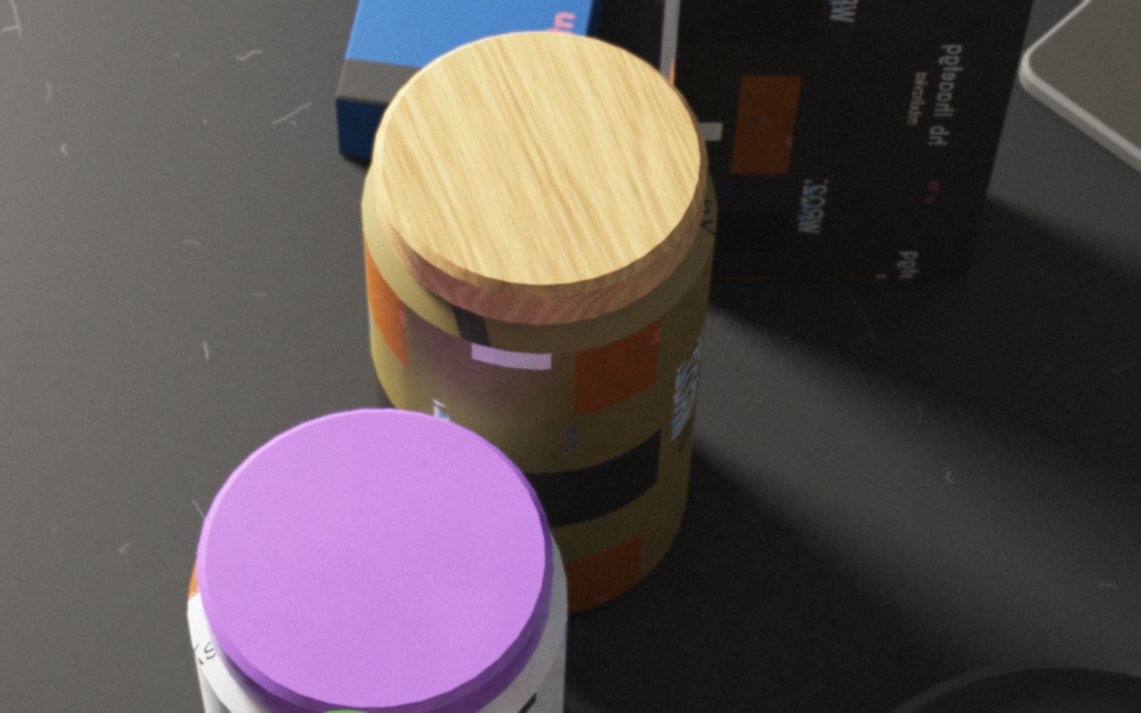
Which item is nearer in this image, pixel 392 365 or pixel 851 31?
pixel 392 365

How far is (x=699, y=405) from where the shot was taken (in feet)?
2.587

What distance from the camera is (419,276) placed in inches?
25.15

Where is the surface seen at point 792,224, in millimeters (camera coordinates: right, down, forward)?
(63, -38, 791)

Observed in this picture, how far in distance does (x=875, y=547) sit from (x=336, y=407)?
156mm

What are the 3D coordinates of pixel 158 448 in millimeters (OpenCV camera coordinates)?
(-115, 26, 777)

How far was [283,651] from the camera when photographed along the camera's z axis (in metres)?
0.616

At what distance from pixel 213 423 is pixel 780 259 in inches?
6.65

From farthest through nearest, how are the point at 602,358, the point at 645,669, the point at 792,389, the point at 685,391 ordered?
the point at 792,389 → the point at 645,669 → the point at 685,391 → the point at 602,358

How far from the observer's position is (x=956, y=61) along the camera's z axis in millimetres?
733

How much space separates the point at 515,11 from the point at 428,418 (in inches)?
8.52

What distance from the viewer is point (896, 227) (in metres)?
0.793

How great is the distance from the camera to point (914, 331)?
2.639 feet

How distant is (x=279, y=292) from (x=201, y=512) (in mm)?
76

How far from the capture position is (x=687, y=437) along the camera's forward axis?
2.358 ft

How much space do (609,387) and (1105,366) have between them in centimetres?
20.3

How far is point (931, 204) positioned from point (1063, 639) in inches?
5.02

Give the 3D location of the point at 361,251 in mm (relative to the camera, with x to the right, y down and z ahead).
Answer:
(-61, -31, 816)

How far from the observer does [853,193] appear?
77.9cm

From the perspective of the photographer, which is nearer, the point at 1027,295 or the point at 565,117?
the point at 565,117

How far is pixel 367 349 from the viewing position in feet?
2.614

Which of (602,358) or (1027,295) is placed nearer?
(602,358)

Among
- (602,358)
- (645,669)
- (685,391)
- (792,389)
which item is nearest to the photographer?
(602,358)
